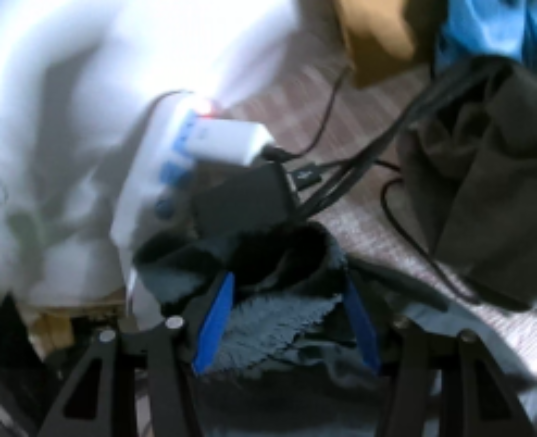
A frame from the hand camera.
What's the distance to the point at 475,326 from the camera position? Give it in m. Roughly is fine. I'd say 0.09 m.
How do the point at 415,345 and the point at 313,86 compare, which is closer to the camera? That would be the point at 415,345.
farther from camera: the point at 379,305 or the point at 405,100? Looks like the point at 405,100.
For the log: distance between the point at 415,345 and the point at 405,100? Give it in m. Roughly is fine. Around 0.17 m.
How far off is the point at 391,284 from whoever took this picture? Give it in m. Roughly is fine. It's about 0.12 m away.
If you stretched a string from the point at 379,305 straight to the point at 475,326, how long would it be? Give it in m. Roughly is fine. Best guess: 0.09 m.
